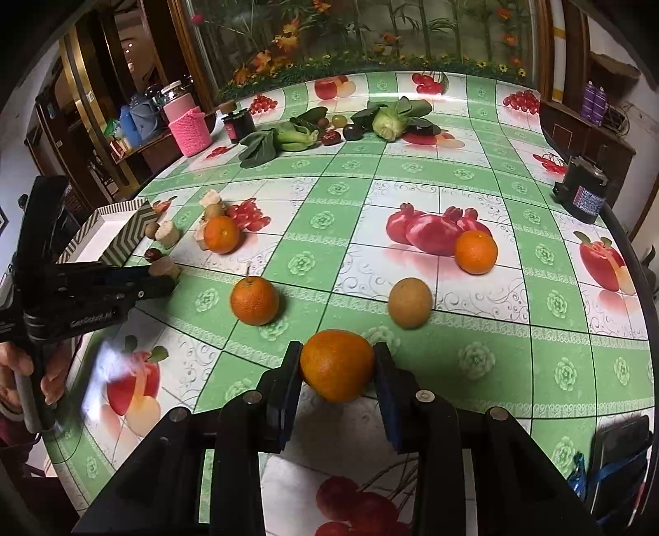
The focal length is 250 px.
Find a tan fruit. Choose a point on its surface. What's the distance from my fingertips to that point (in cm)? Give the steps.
Where the fingertips would meet: pixel (338, 354), depth ≈ 12.9 cm
Tan fruit: pixel (410, 296), depth ≈ 13.1 cm
Forward = object depth − fingertip depth = 13.1 − 12.9 = 0.2 cm
Right of the fingertips ≈ 3.8 cm
Down from the fingertips ≈ -3.0 cm
Straight-line distance = √(forward² + right² + down²) = √(0.2² + 3.8² + (-3.0)²) = 4.8 cm
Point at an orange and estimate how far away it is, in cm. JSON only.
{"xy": [337, 360], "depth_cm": 9.7}
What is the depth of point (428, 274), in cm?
16.4
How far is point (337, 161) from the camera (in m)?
0.28
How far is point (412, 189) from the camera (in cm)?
22.5
